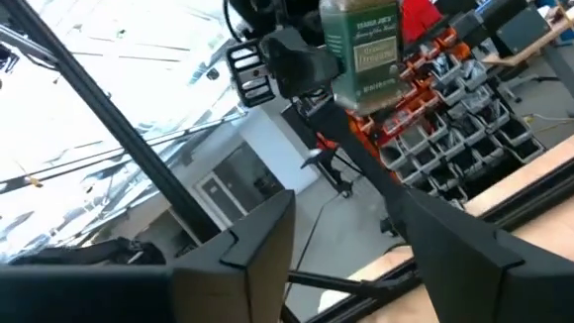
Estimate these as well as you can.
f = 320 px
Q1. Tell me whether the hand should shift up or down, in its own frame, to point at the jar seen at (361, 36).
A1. up

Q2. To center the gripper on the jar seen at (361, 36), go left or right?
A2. right

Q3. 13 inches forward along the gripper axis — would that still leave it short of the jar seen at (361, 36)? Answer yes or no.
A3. no

